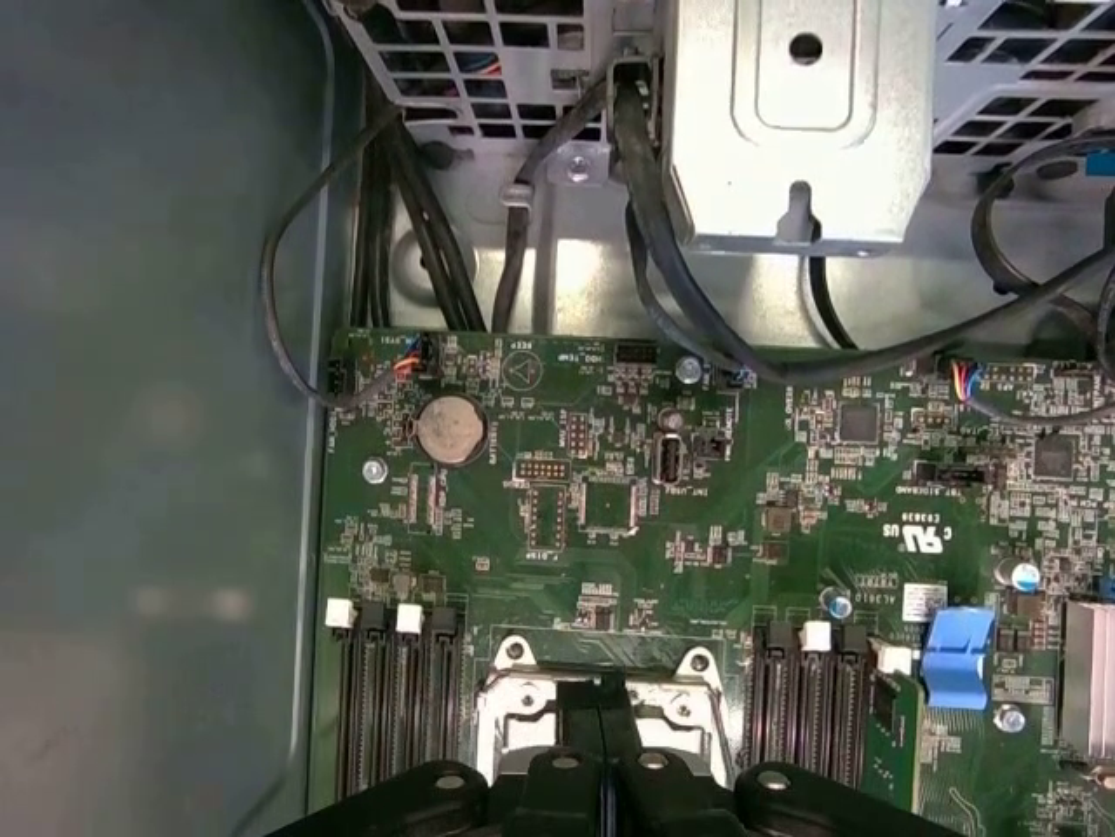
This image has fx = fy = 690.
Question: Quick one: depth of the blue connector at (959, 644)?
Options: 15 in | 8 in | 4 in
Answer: 8 in

